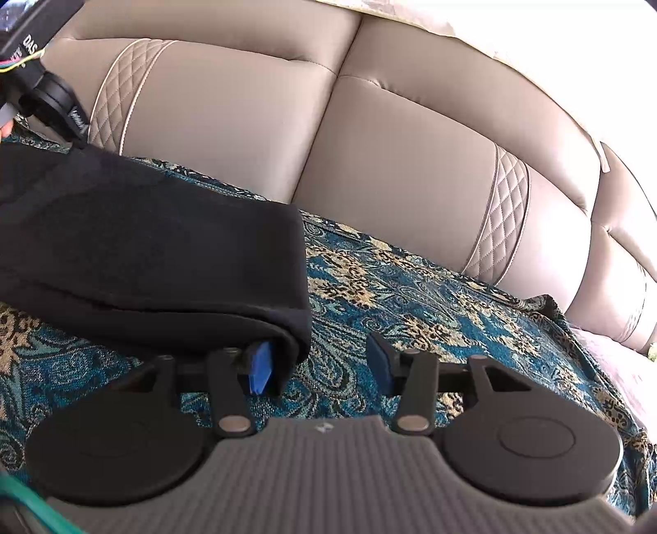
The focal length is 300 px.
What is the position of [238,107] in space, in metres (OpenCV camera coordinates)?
(-0.133, -0.234, 0.406)

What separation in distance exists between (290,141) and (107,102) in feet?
1.086

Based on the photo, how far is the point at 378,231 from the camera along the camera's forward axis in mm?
470

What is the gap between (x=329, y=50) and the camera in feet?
1.438

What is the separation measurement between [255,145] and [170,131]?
13.9 cm

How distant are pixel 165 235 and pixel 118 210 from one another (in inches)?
1.93

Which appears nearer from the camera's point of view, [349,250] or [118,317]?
[118,317]

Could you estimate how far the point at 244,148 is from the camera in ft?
1.386

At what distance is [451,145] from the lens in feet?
1.469

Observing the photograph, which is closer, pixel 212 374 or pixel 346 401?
pixel 212 374

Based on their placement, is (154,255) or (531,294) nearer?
(154,255)

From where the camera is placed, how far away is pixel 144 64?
35.8 centimetres

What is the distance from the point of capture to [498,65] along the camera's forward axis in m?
0.430

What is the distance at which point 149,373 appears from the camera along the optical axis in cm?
7.7

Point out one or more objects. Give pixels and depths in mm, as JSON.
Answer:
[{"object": "black pants", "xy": [156, 255], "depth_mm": 164}]

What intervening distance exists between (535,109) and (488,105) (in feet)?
0.405

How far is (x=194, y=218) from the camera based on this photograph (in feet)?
0.726

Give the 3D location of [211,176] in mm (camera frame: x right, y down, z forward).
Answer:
(-173, -130, 426)
